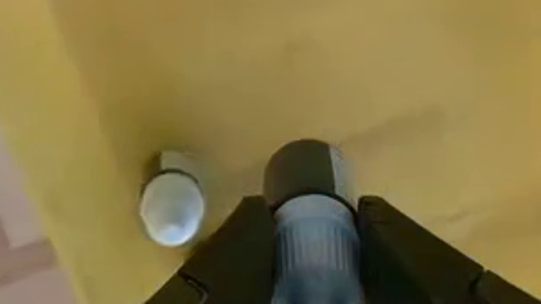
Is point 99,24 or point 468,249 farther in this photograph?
point 468,249

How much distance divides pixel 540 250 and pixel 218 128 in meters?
0.14

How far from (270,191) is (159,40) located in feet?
0.31

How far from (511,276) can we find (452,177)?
0.175 ft

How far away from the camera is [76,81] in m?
0.19

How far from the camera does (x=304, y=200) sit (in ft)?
0.33

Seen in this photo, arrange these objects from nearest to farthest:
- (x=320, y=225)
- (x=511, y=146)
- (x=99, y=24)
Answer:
(x=320, y=225), (x=99, y=24), (x=511, y=146)

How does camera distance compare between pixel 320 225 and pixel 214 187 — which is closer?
pixel 320 225

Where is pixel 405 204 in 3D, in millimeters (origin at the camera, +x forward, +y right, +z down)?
(220, 51, 19)

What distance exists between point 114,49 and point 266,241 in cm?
12.0

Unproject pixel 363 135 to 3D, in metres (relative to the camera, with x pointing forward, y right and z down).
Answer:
(0.210, 0.033, -0.006)

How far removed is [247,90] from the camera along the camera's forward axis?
197 millimetres

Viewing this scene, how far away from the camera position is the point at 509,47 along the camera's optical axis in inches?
8.33

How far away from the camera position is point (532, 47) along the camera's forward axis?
0.700 ft

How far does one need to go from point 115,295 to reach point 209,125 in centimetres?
7.0

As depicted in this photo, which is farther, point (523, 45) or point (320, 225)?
point (523, 45)

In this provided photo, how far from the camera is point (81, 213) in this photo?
0.648 feet

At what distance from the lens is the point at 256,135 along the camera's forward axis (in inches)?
7.95

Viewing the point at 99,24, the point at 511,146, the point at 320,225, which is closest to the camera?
the point at 320,225

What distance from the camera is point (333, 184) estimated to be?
0.10 m

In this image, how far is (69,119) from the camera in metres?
0.19

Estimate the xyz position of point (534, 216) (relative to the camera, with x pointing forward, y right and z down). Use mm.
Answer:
(233, 105, 26)

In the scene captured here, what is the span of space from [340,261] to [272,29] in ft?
0.38
